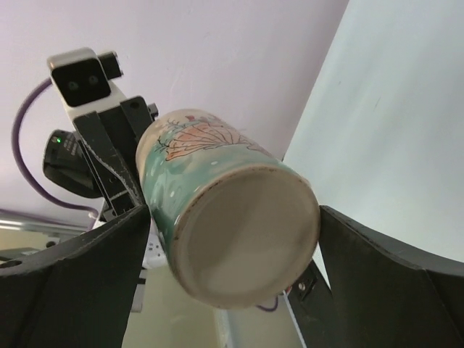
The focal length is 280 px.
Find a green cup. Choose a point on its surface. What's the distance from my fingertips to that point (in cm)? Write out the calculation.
Where the fingertips would meet: pixel (233, 207), depth ≈ 14.9 cm
Green cup: pixel (235, 215), depth ≈ 11.9 cm
Ahead = object depth - fingertip depth = 11.9 - 14.9 = -3.0 cm
Right of the fingertips ≈ 0.1 cm
Down from the fingertips ≈ 0.0 cm
Total distance = √(ahead² + right² + down²) = √((-3.0)² + 0.1² + 0.0²) = 3.0 cm
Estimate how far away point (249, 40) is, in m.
0.689
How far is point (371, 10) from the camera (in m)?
0.543
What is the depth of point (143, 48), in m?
0.655
